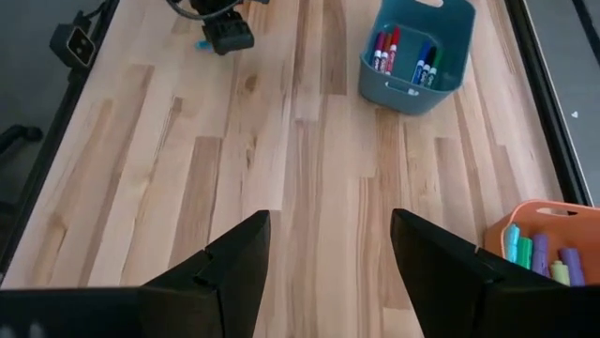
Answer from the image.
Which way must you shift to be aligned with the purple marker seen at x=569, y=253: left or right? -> right
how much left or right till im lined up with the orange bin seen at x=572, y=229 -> 12.8 inches right
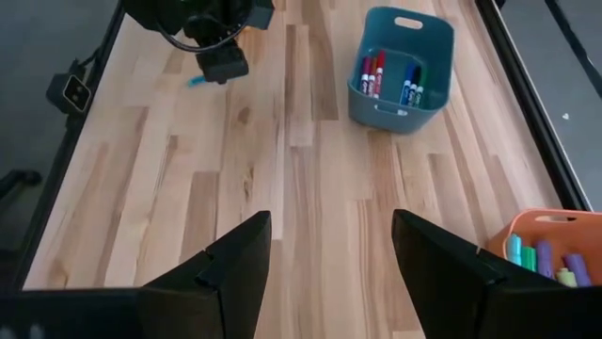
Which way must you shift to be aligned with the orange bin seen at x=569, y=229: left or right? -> right
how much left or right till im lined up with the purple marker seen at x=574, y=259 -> 13.0 inches right
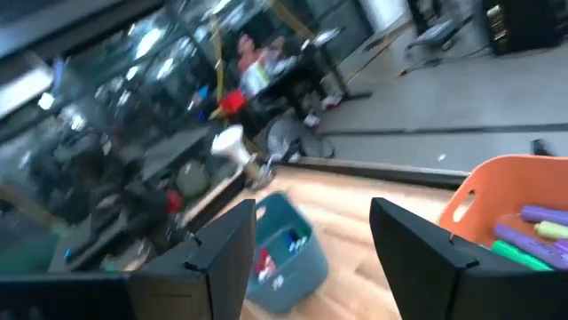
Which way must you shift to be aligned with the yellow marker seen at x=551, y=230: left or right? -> right
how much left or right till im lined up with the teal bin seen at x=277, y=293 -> 1.1 inches left
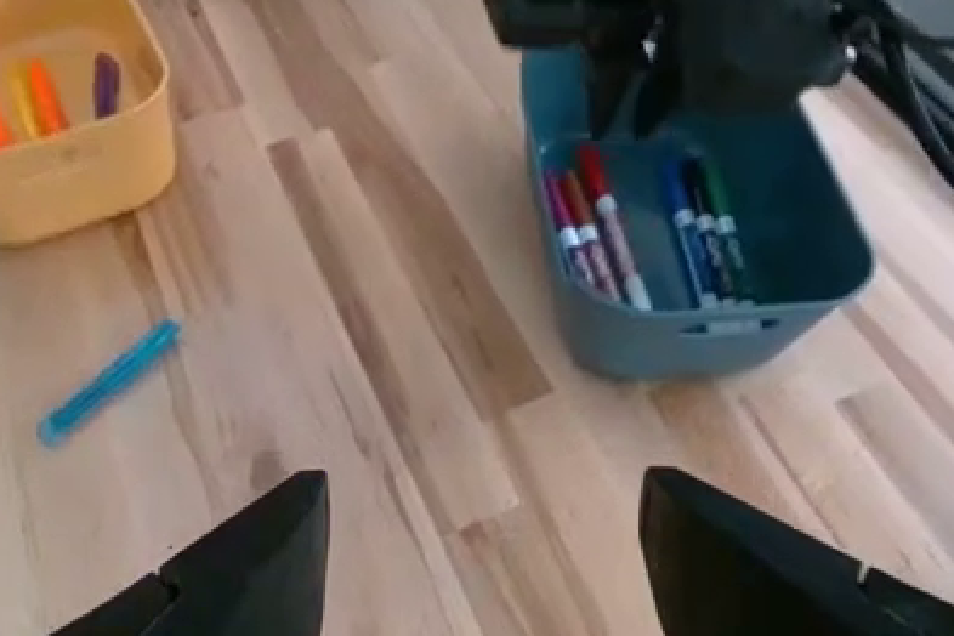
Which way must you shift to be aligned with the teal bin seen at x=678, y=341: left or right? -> right
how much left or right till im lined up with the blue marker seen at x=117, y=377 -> 6.6 inches left
